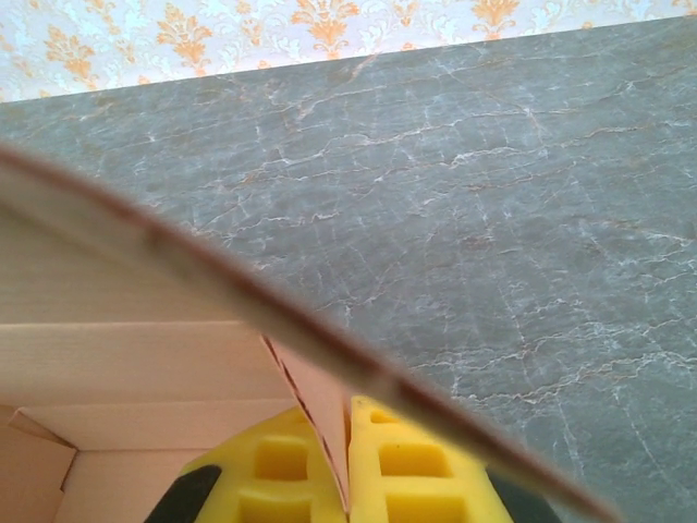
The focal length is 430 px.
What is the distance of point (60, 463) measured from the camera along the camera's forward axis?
165 mm

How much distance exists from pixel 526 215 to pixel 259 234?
0.507 ft

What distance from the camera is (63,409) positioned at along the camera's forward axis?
0.142 m

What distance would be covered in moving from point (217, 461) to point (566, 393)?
14.9 centimetres

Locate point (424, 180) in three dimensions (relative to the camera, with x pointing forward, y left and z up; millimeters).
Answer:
(262, -44, 48)

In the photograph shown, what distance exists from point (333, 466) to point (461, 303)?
0.150 m

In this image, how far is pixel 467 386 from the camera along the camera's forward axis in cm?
17.7

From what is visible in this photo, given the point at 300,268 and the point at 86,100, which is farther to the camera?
the point at 86,100

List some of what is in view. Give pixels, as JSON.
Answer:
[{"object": "paper box", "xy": [132, 361]}]

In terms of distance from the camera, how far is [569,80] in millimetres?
298

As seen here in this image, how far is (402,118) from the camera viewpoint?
309mm

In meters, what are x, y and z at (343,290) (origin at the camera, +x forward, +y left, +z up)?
(0.222, 0.005, -0.017)

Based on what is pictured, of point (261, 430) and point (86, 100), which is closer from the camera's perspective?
point (261, 430)

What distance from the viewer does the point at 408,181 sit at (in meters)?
0.264

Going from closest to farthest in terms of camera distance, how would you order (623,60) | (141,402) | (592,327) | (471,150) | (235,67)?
(141,402) < (592,327) < (471,150) < (623,60) < (235,67)

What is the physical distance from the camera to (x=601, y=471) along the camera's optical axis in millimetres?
149

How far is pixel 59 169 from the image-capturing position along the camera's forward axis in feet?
1.204

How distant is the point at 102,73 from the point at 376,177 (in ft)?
1.217
